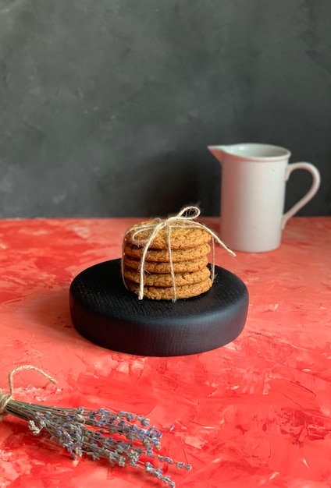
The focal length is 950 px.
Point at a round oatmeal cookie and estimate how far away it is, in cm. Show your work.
Location: (170, 291)
Endpoints: (129, 289), (208, 289)
Span in pixels = 208 − 129 = 79 px
Physical span ≈ 7.1 cm
Depth = focal length × physical span / span in pixels = 950 × 7.1 / 79 = 85.4 cm
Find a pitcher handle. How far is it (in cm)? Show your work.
Location: (308, 193)
Endpoints: (282, 228), (310, 163)
Span in pixels = √((310 − 282)² + (228 − 163)²) = 71 px
Physical span ≈ 8.2 cm
Depth = focal length × physical span / span in pixels = 950 × 8.2 / 71 = 109.7 cm
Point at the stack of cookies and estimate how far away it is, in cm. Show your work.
Location: (160, 261)
Endpoints: (122, 257), (207, 264)
Span in pixels = √((207 − 122)² + (264 − 257)²) = 85 px
Physical span ≈ 7.5 cm
Depth = focal length × physical span / span in pixels = 950 × 7.5 / 85 = 83.8 cm
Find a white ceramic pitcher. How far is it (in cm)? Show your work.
Location: (257, 194)
Endpoints: (250, 252), (261, 144)
Span in pixels = √((261 − 250)² + (252 − 144)²) = 109 px
Physical span ≈ 12.3 cm
Depth = focal length × physical span / span in pixels = 950 × 12.3 / 109 = 107.2 cm
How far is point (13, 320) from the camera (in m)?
0.887
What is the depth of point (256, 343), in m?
0.855
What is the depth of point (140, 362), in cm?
81.8
